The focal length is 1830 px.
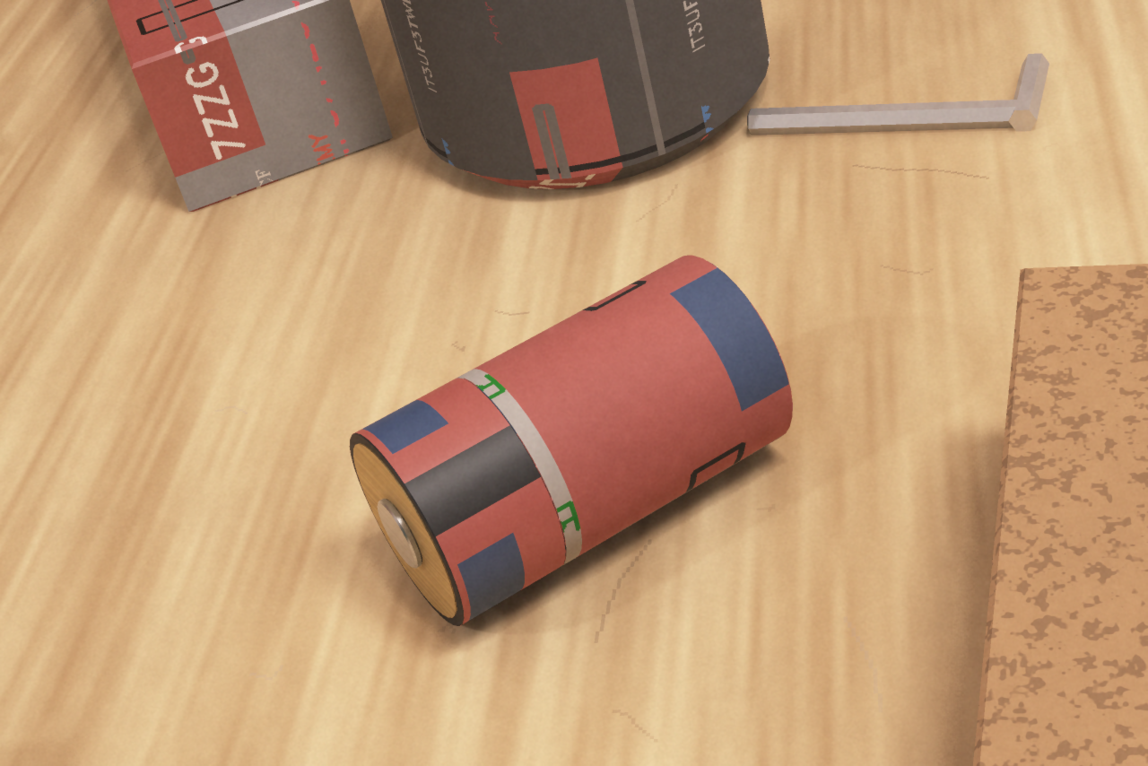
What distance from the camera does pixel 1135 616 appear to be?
203mm

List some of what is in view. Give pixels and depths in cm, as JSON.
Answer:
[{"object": "battery", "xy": [572, 436], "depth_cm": 26.7}]

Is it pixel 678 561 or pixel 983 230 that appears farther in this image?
pixel 983 230

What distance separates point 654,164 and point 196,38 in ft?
0.329

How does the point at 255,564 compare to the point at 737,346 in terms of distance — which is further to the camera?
the point at 255,564

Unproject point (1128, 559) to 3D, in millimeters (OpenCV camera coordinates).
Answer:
(64, 20, 210)

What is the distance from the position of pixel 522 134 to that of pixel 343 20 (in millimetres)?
55

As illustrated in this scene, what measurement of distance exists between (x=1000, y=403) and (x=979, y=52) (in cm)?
11.7

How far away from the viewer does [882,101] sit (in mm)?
377

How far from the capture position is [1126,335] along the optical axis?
24.2cm

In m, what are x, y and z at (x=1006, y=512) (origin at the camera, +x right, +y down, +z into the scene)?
(0.052, 0.016, 0.221)

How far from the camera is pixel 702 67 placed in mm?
363

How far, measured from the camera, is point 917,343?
1.020 ft

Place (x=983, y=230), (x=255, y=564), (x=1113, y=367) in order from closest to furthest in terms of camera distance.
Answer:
1. (x=1113, y=367)
2. (x=255, y=564)
3. (x=983, y=230)

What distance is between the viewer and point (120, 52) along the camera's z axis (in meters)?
0.481

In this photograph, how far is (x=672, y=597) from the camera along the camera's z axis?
0.275 m

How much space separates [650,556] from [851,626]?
0.117 feet

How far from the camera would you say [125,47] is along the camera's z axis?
39.0 cm
